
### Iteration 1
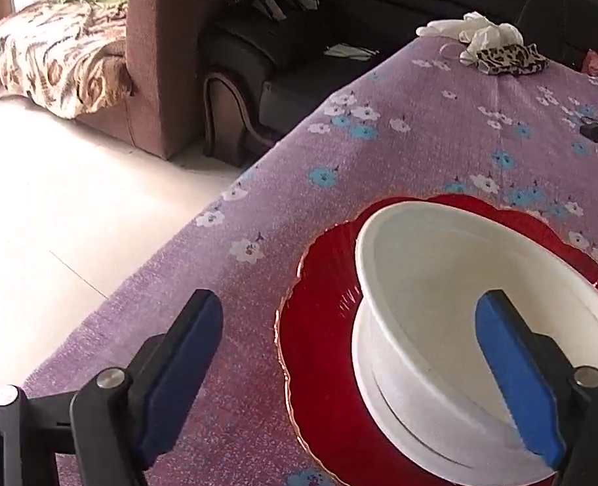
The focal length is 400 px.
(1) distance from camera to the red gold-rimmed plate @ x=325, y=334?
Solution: 17.1 cm

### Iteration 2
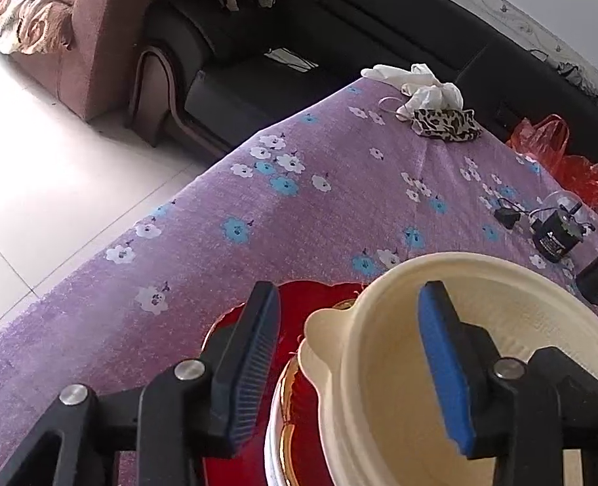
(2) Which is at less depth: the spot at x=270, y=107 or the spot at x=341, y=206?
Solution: The spot at x=341, y=206
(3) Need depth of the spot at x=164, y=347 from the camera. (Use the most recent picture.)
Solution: 22.5 cm
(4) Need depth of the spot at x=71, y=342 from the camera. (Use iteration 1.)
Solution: 19.7 cm
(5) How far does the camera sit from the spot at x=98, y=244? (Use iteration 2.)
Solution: 106.6 cm
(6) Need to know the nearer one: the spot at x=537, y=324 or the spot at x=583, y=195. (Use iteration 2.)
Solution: The spot at x=537, y=324
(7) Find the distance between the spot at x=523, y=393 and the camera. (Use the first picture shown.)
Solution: 7.5 cm
